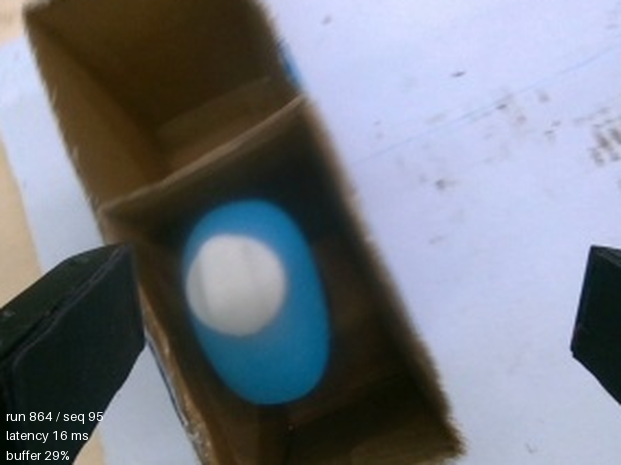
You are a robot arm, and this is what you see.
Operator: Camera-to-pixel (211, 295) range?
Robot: Maybe 155 millimetres.
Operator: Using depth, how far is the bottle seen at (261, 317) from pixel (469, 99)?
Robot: ~274 millimetres
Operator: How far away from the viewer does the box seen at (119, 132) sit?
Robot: The camera is 270 millimetres from the box seen at (119, 132).
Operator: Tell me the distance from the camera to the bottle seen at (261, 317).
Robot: I'd say 158 millimetres.
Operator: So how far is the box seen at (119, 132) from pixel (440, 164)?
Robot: 223 millimetres
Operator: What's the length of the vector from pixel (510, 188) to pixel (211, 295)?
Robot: Around 270 millimetres, point to point.
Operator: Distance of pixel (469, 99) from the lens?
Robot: It's roughly 358 millimetres from the lens.
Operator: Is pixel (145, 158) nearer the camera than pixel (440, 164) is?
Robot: Yes.
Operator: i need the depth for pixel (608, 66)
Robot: Maybe 355 millimetres.
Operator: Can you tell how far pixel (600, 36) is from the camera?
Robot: About 357 millimetres from the camera.
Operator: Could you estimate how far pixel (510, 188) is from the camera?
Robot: I'd estimate 350 millimetres.
